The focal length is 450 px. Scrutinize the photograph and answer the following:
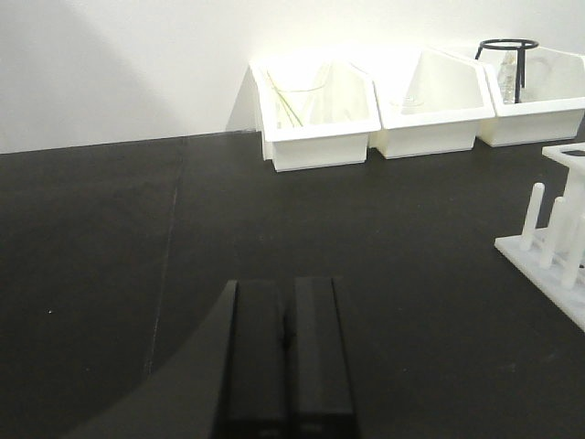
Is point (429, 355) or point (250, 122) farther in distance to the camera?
point (250, 122)

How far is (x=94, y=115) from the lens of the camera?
772mm

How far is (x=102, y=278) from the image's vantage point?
1.436 ft

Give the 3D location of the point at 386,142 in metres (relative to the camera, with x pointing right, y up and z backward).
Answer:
(0.148, 0.083, -0.637)

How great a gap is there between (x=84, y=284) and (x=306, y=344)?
0.397 metres

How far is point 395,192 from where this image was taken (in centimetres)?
55.7

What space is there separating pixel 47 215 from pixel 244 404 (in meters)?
0.563

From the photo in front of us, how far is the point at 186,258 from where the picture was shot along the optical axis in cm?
46.1

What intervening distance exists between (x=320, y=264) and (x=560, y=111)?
0.439 metres

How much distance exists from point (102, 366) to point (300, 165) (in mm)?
378

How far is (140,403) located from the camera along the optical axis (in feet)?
0.224

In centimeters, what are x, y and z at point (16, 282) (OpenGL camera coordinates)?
(-25.7, -7.9, -44.1)

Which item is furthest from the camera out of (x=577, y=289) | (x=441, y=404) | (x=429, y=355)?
(x=577, y=289)

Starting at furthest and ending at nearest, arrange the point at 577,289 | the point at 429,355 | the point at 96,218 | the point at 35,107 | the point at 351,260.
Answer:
the point at 35,107, the point at 96,218, the point at 351,260, the point at 577,289, the point at 429,355

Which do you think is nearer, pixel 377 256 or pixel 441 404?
pixel 441 404

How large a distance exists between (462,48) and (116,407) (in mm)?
864

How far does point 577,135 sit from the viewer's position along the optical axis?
2.240 feet

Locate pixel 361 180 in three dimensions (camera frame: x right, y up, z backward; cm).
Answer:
(10.5, 2.7, -59.1)

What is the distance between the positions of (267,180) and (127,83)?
325mm

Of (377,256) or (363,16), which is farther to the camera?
(363,16)

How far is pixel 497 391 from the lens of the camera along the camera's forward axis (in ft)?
0.978

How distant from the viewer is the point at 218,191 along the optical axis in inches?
23.36

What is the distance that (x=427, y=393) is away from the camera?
0.983 ft
